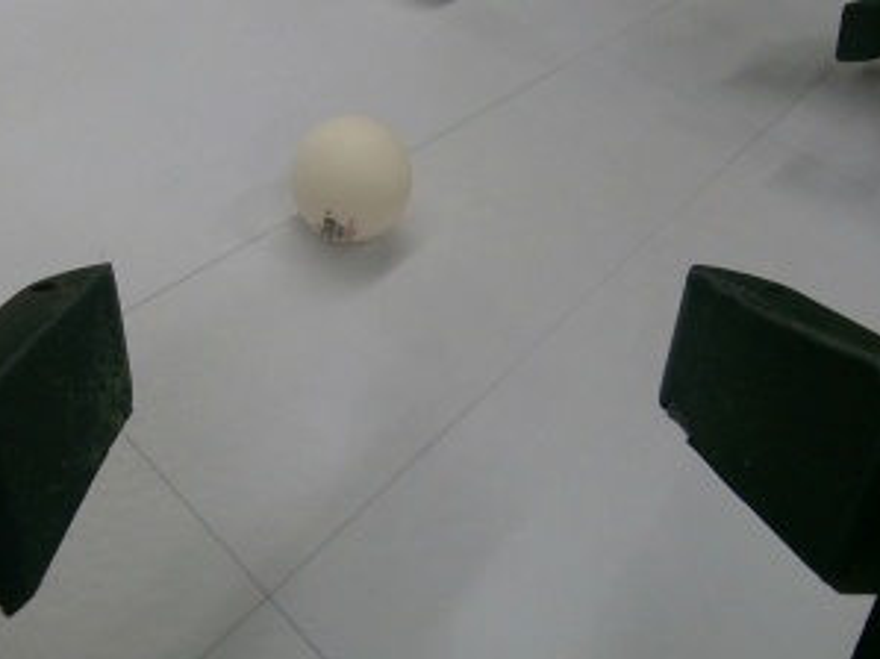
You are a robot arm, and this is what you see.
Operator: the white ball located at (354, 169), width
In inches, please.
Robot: 1.5 inches.
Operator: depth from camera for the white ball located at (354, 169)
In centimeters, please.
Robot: 19.1 centimeters.
